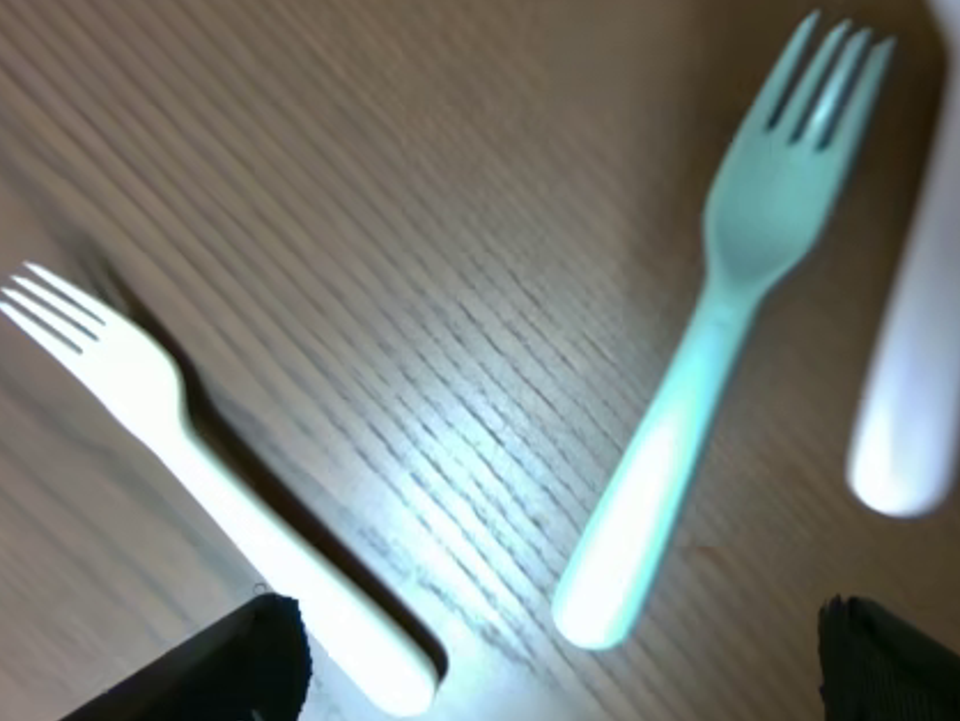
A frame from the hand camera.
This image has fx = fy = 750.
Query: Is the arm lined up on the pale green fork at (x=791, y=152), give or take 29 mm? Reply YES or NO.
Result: NO
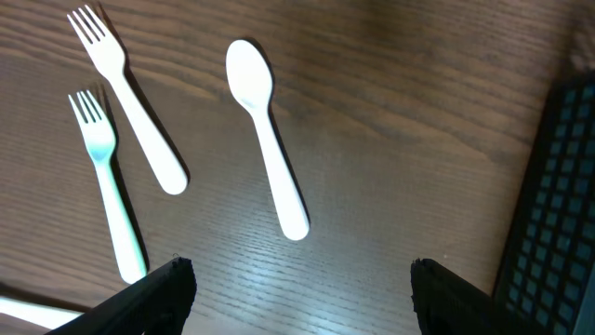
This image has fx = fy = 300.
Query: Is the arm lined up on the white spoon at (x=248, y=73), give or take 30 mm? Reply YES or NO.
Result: NO
